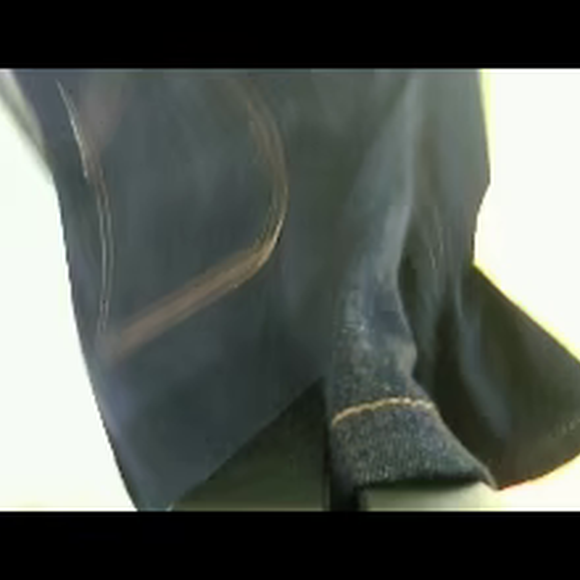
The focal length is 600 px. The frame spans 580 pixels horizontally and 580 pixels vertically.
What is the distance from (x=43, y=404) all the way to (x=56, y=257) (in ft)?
0.325

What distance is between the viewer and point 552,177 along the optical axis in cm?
29.2

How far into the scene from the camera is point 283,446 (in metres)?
0.118

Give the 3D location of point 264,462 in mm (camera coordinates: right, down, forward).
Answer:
(-5, 32, 111)

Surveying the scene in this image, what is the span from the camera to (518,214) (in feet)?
0.969

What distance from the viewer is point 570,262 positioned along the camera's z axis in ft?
0.947

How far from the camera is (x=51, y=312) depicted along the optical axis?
383 millimetres

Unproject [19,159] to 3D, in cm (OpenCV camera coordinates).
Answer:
(-17.2, -8.3, 37.9)

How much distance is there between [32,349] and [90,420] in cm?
6.3

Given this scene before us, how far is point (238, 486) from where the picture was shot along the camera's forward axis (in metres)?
0.102

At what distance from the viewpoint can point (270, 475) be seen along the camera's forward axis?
10.6 cm

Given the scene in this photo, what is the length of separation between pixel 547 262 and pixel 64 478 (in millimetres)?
316

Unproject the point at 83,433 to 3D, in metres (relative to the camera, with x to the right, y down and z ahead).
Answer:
(-0.134, 0.093, 0.381)

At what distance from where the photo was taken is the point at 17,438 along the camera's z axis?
39.6cm

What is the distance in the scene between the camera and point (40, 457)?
1.283 ft

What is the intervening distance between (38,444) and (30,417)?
19 millimetres

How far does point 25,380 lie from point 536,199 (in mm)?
325

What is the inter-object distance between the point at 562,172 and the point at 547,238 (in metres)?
0.031
